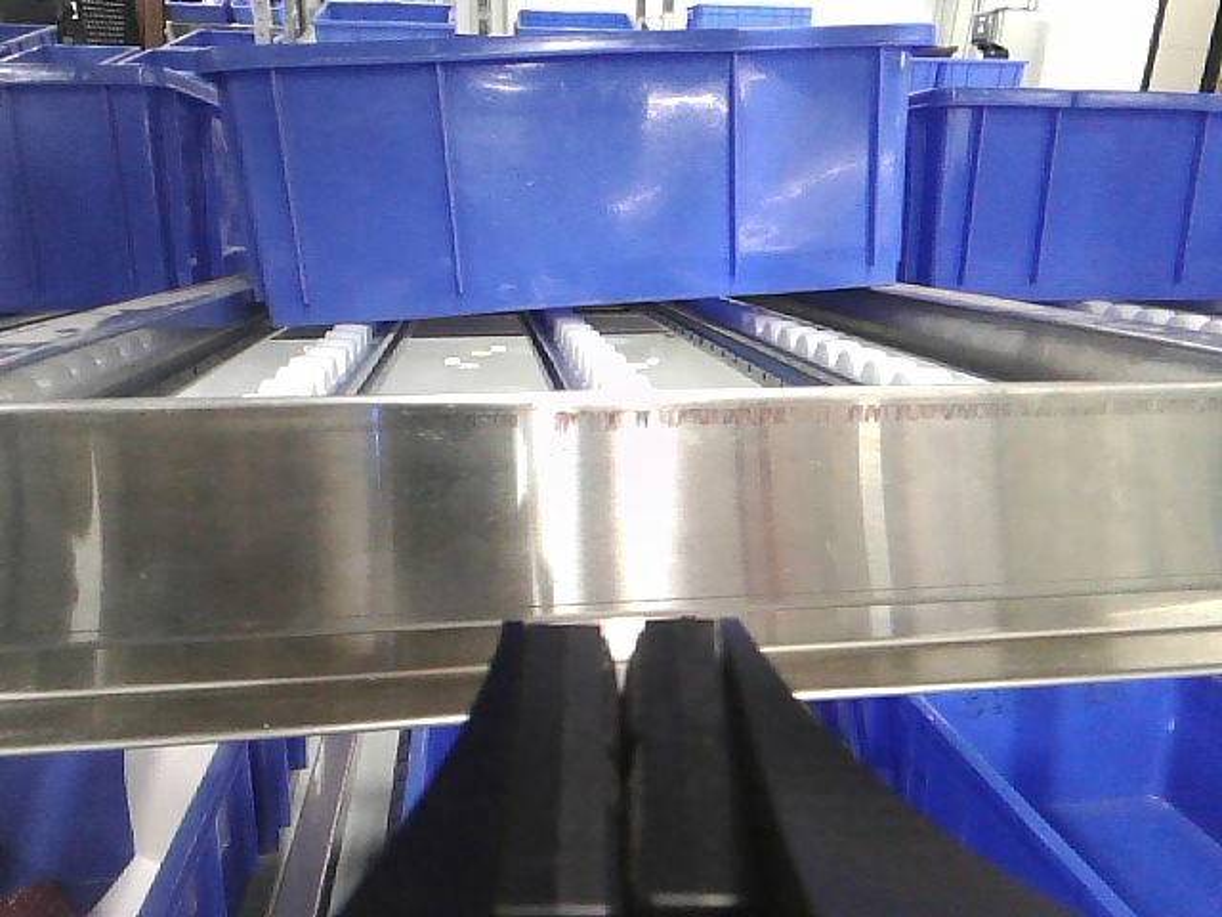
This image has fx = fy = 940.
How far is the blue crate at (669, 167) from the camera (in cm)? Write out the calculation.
True size ≈ 43.4 cm
Edges: (244, 187), (903, 157)
Apparent size = √((903 - 244)² + (187 - 157)²) = 660 px
Distance from the camera = focal length · true size / apparent size = 940 · 43.4 / 660 = 61.8 cm
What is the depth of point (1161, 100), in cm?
79.3
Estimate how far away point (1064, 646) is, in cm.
30.6
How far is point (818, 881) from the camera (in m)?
0.064
